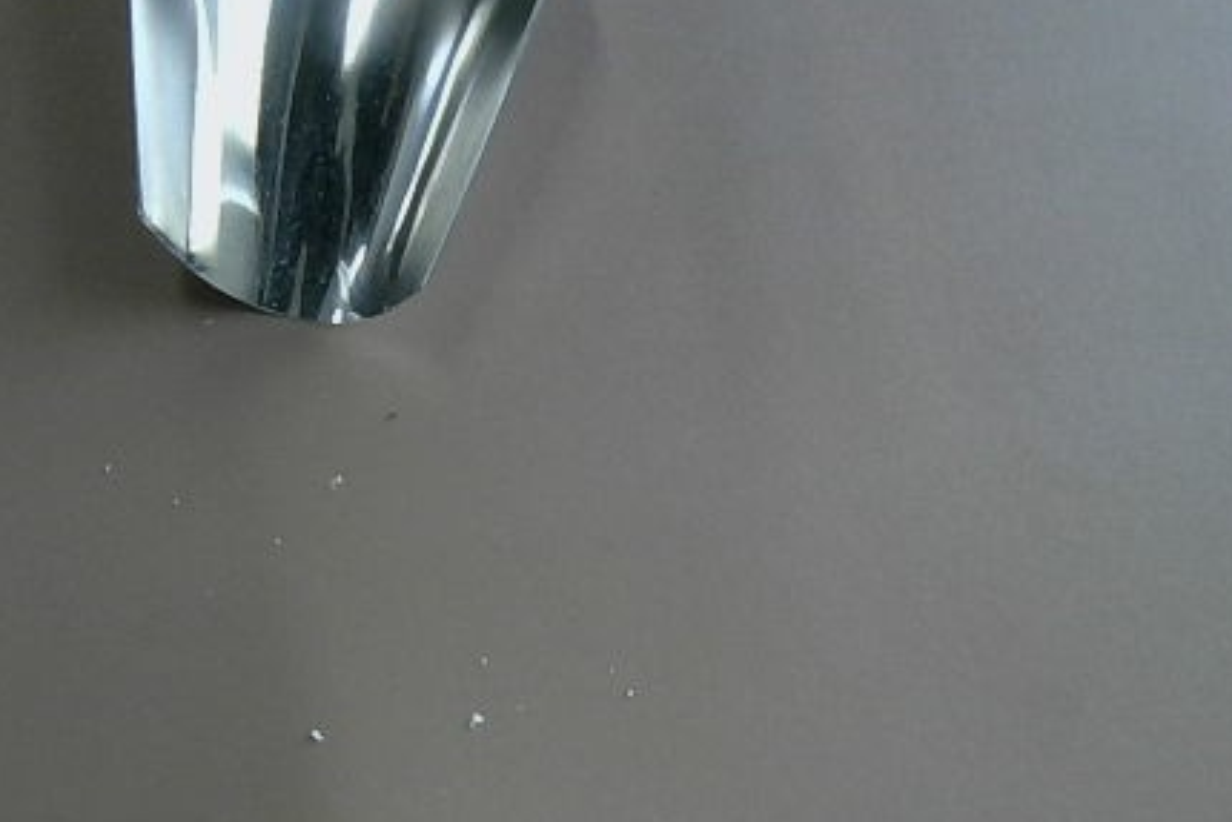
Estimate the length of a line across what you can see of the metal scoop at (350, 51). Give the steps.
True span ≈ 8.9 cm
Endpoints: (133, 51), (522, 51)
Span in pixels = 522 - 133 = 389 px
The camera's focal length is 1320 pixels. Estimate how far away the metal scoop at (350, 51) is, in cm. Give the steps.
Depth = focal length * true span / span in pixels = 1320 * 8.9 / 389 = 30.2 cm
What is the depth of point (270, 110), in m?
0.307
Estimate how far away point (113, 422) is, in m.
0.325
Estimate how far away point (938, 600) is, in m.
0.330
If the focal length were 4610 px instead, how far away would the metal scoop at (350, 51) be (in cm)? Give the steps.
Depth = focal length * true span / span in pixels = 4610 * 8.9 / 389 = 105.5 cm
